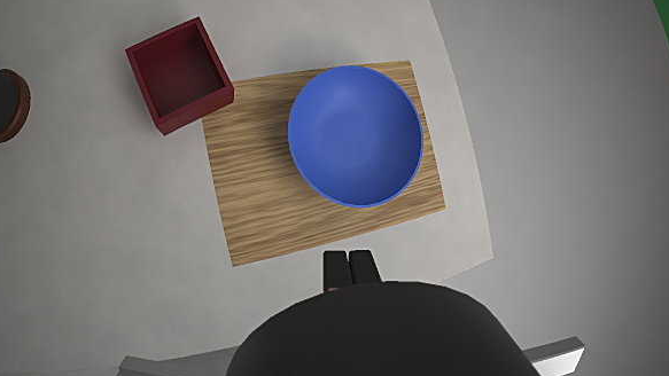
[request] The bowl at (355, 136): does the gripper go up or down in its camera picture to point straight at it?
[reply] up
[request] Give the horizontal offset in the image from the fingertips to the bowl. (Unit: inches) Leave out the unit. Use signs: + is right.
[reply] +1.4
[request] The tray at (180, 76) closer than 20 inches to the fingertips? Write 1 for yes and 0 for no.
[reply] 1
[request] In which lateral direction, left or right, does the spot at (433, 83) sit relative to the gripper?
[reply] right
[request] Operator check: the spot at (178, 147) left or right of TCP?
[reply] left
[request] What is the remaining forward travel for the fingers to reach the spot at (433, 83), in inches? Leave out the unit.
[reply] 13.1
[request] What advance is still needed to bring the fingertips level with the bowl, in inches? Leave out the unit.
[reply] 11.0
